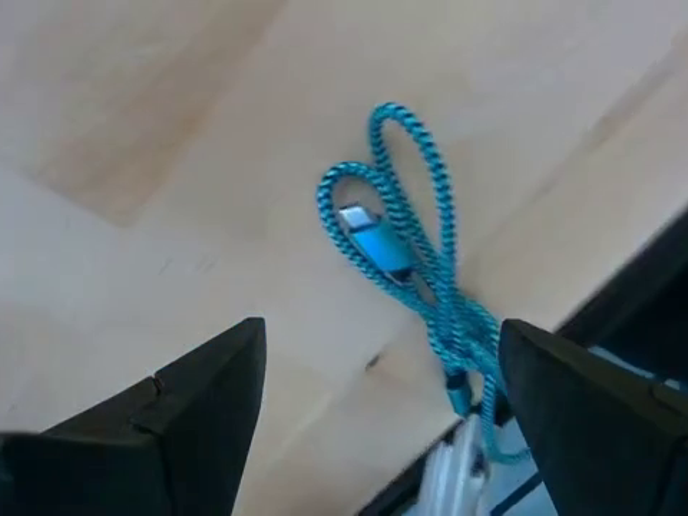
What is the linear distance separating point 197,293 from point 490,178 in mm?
101

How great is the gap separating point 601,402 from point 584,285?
0.134m

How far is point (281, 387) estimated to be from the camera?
17.2 centimetres

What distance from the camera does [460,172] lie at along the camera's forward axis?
0.148 meters

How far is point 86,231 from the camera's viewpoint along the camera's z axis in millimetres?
127

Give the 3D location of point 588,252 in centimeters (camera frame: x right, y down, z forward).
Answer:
(9.5, -0.2, 18.0)

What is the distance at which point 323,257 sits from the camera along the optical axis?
0.492 ft

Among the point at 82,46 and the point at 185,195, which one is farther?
the point at 185,195

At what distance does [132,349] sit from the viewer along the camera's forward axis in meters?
0.148

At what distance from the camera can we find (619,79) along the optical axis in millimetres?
147

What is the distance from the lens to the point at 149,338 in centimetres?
14.8

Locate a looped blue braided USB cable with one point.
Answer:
[400,258]

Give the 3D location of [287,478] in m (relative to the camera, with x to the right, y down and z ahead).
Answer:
(-0.024, 0.095, 0.198)

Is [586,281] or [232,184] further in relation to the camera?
[586,281]

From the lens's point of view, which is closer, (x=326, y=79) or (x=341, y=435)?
(x=326, y=79)

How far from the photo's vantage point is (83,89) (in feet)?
0.362

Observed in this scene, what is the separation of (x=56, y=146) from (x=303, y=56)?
0.066m

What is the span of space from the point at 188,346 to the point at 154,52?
0.294ft
